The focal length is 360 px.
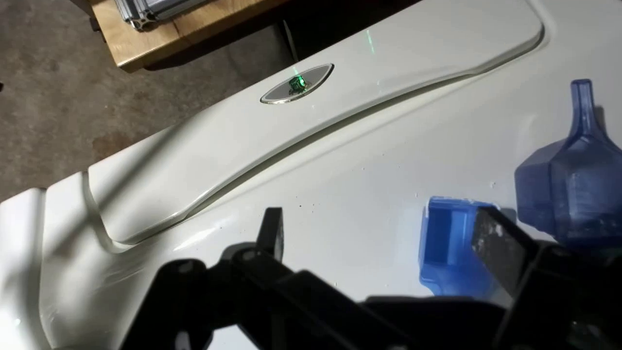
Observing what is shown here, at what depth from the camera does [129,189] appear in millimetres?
408

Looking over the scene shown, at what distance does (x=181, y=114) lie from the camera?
4.075 feet

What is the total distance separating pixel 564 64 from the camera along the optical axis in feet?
1.162

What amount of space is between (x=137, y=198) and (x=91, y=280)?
0.310ft

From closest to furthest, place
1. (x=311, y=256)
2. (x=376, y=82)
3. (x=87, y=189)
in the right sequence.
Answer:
(x=311, y=256)
(x=376, y=82)
(x=87, y=189)

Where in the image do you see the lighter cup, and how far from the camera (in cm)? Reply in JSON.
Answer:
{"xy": [447, 238], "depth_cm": 31.7}

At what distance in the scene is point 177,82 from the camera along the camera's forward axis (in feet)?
4.124

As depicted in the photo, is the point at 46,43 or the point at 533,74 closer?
the point at 533,74

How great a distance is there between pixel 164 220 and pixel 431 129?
0.291 metres

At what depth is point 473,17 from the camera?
15.72 inches

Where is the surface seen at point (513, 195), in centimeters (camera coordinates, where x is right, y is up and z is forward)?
(19.2, -1.7, 34.3)

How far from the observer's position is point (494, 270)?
0.144m

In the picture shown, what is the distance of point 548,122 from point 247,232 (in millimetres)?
315

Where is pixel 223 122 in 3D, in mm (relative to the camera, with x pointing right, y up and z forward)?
(-107, 66, 423)

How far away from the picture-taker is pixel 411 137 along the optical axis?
0.358 meters

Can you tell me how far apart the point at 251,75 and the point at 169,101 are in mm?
304

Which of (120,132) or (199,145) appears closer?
(199,145)

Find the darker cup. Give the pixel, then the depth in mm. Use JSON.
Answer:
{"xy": [578, 184], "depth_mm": 303}

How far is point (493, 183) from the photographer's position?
34.5 cm
